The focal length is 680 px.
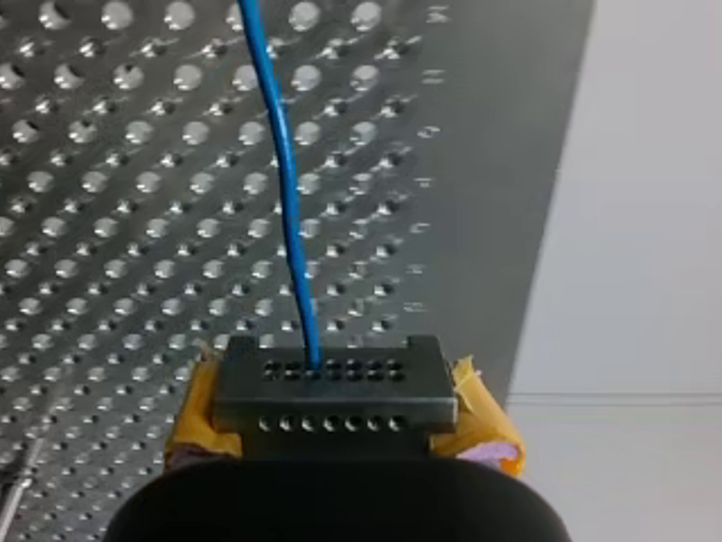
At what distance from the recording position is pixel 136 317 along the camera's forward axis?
289 mm

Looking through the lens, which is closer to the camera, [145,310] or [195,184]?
[195,184]

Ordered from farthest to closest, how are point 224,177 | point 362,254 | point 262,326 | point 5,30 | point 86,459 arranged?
1. point 86,459
2. point 262,326
3. point 362,254
4. point 224,177
5. point 5,30

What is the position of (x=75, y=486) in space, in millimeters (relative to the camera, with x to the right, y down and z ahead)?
(-154, 116, 357)

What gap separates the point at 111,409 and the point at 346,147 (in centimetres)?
17.8

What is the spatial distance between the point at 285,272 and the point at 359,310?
3.8 cm

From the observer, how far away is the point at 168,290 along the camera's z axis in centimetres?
28.2

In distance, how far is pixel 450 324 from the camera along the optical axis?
29.8 cm

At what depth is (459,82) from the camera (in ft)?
0.772

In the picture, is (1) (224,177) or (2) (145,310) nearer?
(1) (224,177)

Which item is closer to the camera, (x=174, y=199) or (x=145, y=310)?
(x=174, y=199)

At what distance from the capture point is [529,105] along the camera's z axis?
0.241 m

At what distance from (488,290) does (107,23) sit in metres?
0.176

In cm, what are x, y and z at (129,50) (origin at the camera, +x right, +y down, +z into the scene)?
(-7.7, -7.3, 22.3)

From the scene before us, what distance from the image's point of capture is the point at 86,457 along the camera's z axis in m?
0.345

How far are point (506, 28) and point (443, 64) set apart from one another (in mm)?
22

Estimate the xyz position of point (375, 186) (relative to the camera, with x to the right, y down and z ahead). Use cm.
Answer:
(0.5, -3.2, 25.7)

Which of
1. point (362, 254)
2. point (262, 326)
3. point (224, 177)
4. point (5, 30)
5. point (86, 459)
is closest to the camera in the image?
point (5, 30)

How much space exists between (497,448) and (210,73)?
0.167 metres

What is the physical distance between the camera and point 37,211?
257 millimetres

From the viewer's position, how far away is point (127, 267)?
0.899 feet

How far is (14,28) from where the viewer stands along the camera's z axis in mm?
217

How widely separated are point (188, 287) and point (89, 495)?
15.9 cm
